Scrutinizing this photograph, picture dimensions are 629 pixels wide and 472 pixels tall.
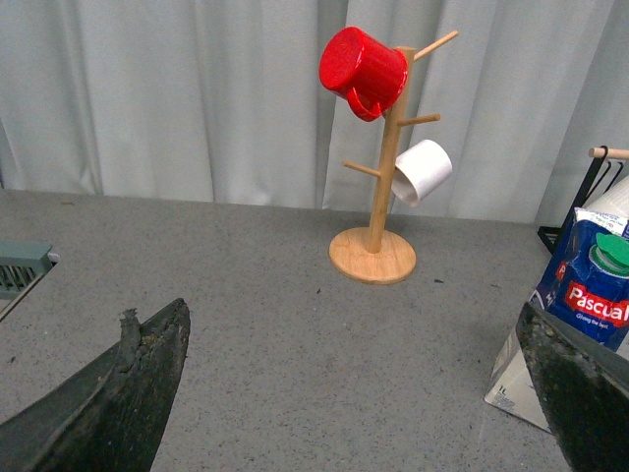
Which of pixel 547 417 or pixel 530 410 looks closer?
pixel 547 417

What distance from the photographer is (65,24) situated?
0.572 metres

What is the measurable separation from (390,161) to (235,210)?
307 millimetres

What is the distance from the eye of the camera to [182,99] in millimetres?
617

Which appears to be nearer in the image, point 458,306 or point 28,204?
point 458,306

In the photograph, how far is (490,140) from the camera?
0.640 m

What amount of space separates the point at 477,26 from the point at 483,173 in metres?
0.235

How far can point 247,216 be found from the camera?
67.4 cm

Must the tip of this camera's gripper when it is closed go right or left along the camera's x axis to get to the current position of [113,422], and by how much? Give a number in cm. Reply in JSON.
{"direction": "left", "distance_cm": 4.5}

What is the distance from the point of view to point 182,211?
26.68 inches

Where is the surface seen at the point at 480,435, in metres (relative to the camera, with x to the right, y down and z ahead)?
(0.159, 0.184, 0.370)

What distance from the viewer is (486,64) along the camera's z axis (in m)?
0.579

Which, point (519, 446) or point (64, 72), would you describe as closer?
point (519, 446)

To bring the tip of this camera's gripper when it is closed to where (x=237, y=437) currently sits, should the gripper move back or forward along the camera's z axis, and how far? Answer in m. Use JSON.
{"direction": "forward", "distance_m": 0.253}

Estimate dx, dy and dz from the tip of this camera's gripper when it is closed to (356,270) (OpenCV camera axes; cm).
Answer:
(5.0, 2.2, 44.9)

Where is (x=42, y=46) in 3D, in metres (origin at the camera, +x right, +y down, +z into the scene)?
(-0.410, -0.296, 0.590)

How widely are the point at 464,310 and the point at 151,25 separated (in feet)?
1.937

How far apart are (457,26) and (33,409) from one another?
2.043 ft

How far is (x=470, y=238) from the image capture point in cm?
66.1

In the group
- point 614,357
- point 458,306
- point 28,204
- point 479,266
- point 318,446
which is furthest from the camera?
point 28,204

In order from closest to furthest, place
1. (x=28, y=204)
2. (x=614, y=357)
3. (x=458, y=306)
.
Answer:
(x=614, y=357)
(x=458, y=306)
(x=28, y=204)

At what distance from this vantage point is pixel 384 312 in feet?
1.650

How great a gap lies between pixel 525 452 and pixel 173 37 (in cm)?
66.7

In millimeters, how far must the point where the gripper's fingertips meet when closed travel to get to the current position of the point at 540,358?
45

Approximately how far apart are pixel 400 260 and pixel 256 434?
320mm

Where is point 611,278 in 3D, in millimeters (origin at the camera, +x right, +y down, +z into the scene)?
(219, 27, 285)

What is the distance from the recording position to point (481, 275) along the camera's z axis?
1.893 ft
